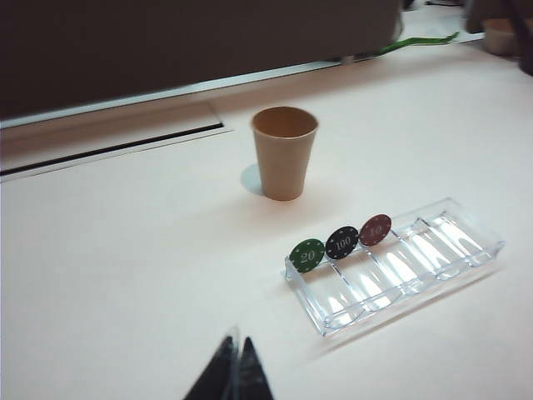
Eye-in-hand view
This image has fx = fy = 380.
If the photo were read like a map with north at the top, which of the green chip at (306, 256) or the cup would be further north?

the cup

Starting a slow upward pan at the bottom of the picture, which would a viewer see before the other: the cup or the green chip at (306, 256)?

the green chip

